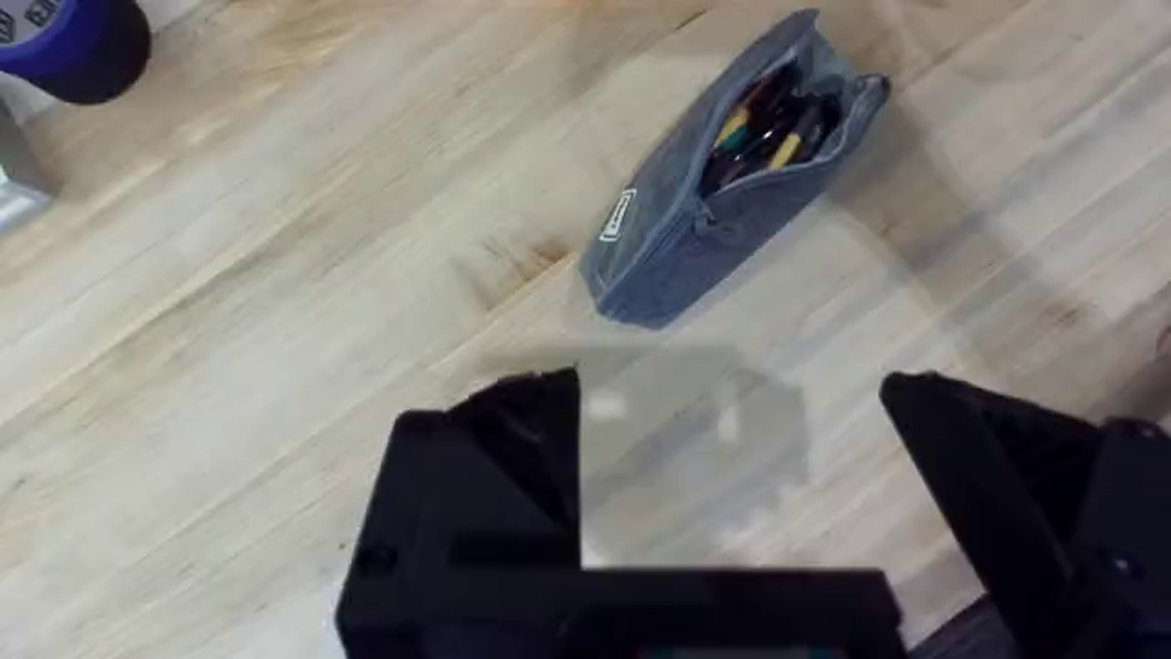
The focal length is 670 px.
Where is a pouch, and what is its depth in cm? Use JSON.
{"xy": [677, 238], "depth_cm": 39.3}
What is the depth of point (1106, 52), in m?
0.489
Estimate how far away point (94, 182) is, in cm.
49.0
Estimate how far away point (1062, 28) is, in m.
0.491
